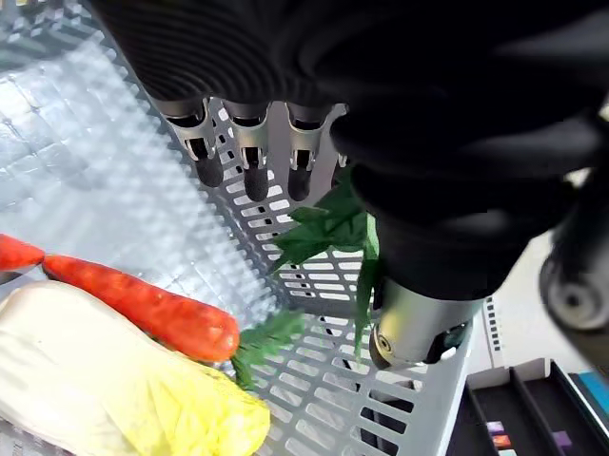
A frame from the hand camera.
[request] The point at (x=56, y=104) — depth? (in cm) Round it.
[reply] It's about 23 cm away.
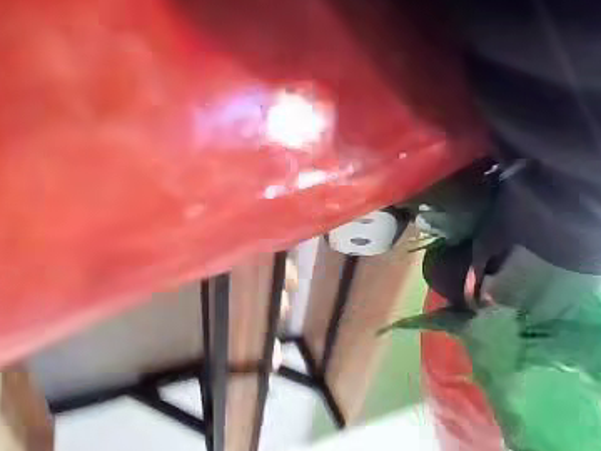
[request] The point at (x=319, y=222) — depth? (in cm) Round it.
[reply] It's about 12 cm away.
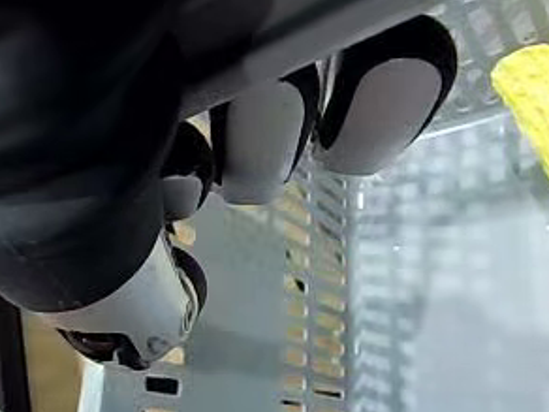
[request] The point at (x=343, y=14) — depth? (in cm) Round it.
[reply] It's about 8 cm away.
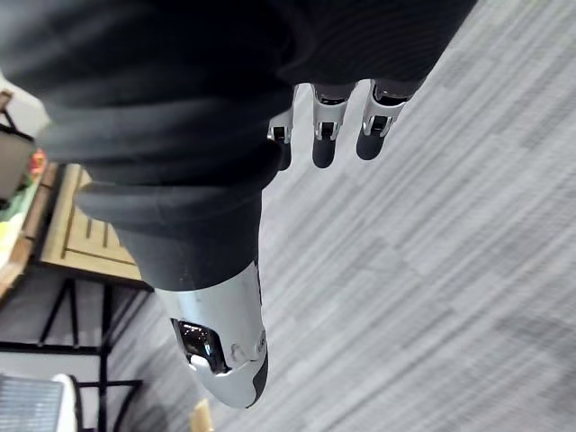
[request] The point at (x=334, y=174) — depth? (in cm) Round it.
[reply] It's about 91 cm away.
